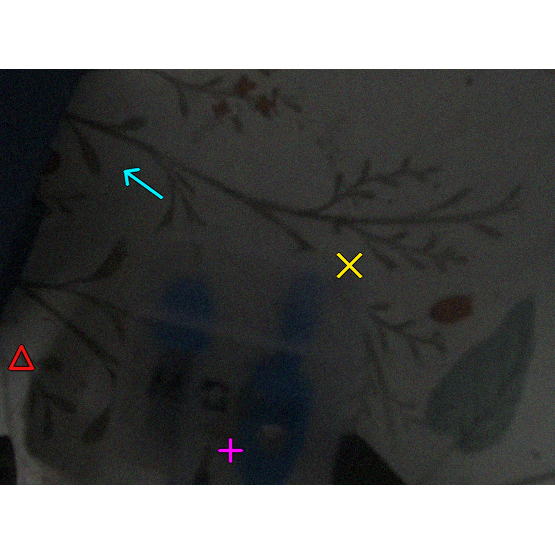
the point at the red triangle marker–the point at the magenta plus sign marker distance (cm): 4.9
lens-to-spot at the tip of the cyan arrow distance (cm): 8.8
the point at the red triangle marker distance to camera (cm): 9.3
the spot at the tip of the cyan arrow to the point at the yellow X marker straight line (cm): 5.0
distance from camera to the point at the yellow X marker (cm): 9.9
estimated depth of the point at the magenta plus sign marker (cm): 10.1
